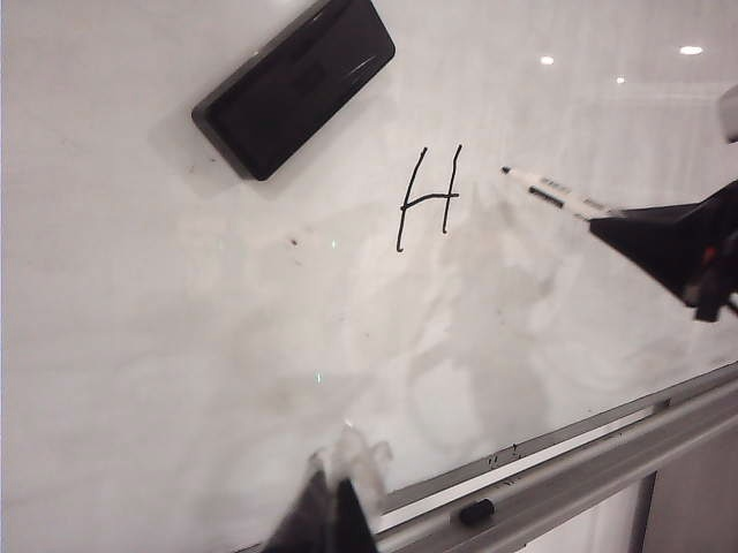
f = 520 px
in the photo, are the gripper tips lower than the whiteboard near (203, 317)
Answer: Yes.
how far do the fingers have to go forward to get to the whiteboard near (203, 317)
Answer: Still 8.1 inches.
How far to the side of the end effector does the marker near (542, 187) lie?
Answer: 5.1 inches right, approximately.
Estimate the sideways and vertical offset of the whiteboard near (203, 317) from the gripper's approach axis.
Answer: The gripper should go 4.0 inches left and 3.9 inches down.
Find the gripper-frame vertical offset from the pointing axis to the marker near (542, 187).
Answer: The up/down offset of the marker near (542, 187) from the tool axis, in the gripper's frame, is 2.1 inches down.
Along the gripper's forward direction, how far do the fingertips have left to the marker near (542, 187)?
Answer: Around 12.6 inches forward.
